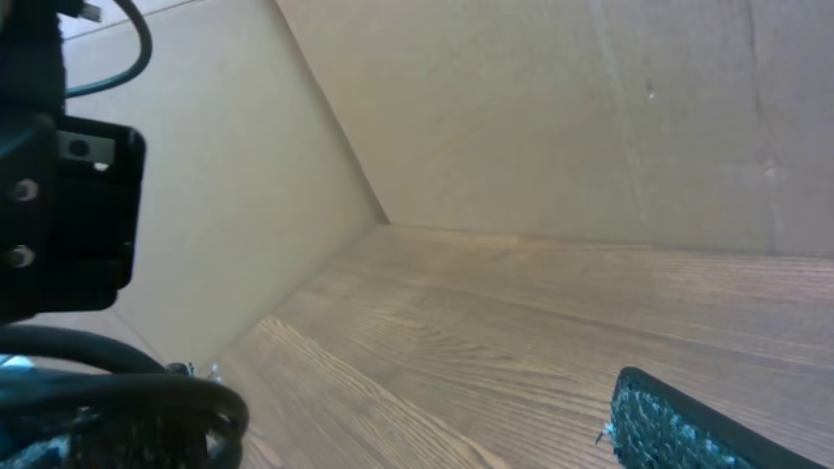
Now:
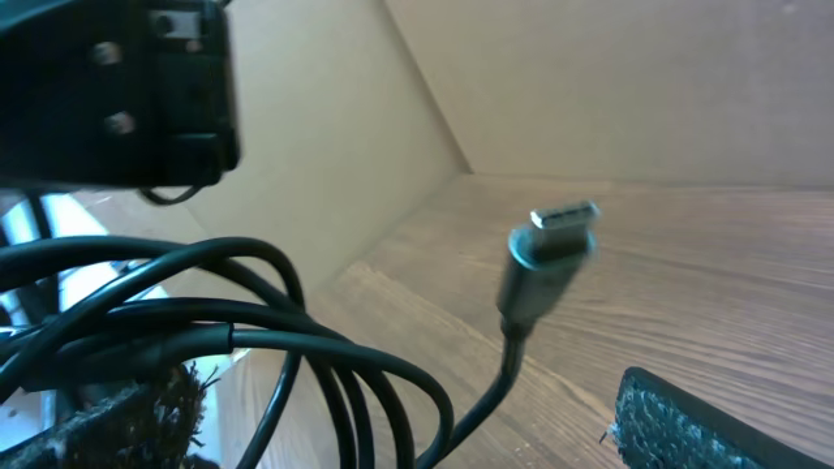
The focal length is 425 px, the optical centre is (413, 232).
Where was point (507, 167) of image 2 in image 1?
[423, 219]
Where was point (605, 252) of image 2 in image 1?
[512, 307]
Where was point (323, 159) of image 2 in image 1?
[233, 208]
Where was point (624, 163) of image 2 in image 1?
[529, 220]
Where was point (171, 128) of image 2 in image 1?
moved
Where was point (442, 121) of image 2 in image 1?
[359, 172]
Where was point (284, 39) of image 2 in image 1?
[194, 84]
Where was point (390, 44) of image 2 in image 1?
[307, 96]
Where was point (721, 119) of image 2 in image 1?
[607, 184]
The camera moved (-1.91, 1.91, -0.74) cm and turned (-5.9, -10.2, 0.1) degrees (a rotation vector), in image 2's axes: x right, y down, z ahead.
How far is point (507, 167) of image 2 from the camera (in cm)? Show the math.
In image 1: (423, 219)
Lens distortion: small
With the camera's turn undone = (423, 219) rotated by (5.9, 10.2, -0.1) degrees = (500, 174)
Disparity in x = 500 - 507 = -7 px, too small to triangulate
Estimated depth: about 99.3 cm
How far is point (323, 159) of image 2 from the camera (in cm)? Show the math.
In image 1: (233, 208)
Lens distortion: small
With the camera's turn undone = (233, 208) rotated by (5.9, 10.2, -0.1) degrees = (315, 166)
Disparity in x = 315 - 323 = -8 px, too small to triangulate
Estimated depth: about 100.6 cm
